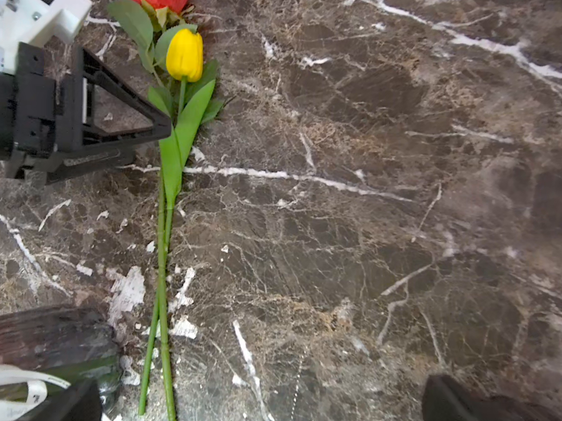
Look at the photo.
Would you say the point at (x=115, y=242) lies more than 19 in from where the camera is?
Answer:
no
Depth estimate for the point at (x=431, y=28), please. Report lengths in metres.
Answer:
It's roughly 0.328 m from the lens.
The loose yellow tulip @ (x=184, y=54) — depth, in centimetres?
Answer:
Roughly 31.3 cm from the viewpoint.
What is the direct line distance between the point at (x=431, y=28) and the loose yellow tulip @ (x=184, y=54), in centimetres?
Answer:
Straight line: 23.6 cm.
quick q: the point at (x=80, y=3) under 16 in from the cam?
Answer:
yes
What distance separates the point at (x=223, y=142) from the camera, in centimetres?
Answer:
It's about 32.1 cm away.
